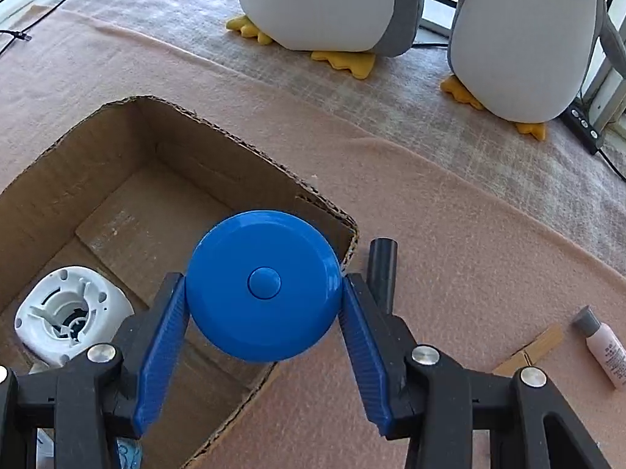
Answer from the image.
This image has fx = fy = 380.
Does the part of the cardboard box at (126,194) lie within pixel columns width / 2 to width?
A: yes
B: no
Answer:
B
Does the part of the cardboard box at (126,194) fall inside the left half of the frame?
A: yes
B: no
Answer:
A
